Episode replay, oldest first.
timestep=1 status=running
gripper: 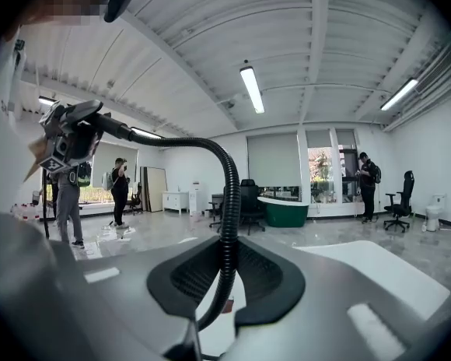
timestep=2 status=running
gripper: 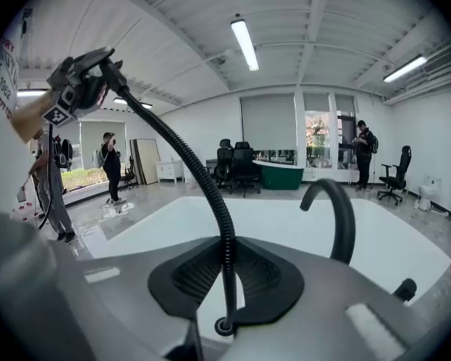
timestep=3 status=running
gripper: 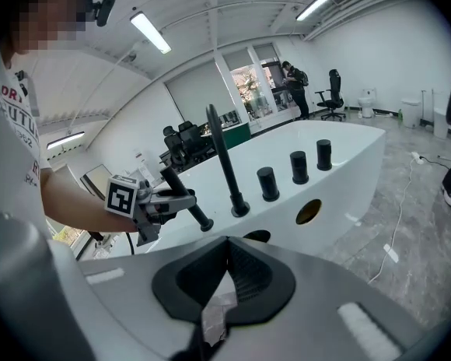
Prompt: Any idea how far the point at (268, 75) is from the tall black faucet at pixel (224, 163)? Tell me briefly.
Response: It comes to 407cm.

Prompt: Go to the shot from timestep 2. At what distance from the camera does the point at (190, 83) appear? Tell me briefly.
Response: Close to 245cm.

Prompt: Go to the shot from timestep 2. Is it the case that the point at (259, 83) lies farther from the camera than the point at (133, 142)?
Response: no

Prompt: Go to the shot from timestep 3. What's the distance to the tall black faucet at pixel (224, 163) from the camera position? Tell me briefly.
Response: It's 26cm away.

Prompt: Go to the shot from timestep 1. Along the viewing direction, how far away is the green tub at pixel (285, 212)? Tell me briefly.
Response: It's about 234cm away.

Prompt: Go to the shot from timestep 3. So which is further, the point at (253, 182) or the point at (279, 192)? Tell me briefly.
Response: That would be the point at (253, 182).

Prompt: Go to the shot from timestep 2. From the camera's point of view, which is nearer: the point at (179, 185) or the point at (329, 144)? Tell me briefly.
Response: I'd say the point at (329, 144).

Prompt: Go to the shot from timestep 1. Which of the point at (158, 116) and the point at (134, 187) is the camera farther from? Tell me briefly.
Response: The point at (134, 187) is the farther one.

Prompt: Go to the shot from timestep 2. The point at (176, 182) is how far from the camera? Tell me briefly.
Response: Approximately 397cm.

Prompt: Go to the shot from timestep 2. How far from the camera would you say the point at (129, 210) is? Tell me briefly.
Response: It's roughly 195cm from the lens.

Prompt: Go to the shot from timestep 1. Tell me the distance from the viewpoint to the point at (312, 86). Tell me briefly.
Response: Maybe 141cm.

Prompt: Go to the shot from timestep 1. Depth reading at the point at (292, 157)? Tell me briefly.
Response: The depth is 305cm.

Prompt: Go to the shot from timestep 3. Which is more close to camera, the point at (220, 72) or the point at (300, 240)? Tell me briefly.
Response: I'd say the point at (300, 240).

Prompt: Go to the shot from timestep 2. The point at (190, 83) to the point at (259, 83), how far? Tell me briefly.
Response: Best guess: 177cm.

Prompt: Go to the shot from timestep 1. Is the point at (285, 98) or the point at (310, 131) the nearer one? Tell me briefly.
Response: I'd say the point at (285, 98).

